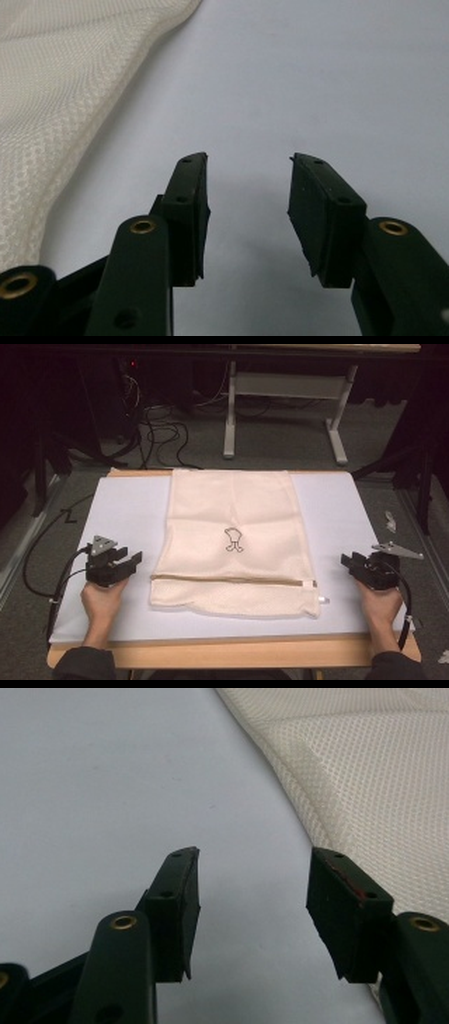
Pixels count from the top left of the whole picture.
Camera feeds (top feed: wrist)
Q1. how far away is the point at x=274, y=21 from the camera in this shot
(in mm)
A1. Approx. 219 mm

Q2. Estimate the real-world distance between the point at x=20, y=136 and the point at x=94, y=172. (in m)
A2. Approx. 0.044 m

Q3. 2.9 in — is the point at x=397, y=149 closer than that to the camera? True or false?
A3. False

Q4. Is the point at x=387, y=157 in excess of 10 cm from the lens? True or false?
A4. True

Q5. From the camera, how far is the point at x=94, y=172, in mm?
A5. Approx. 163 mm

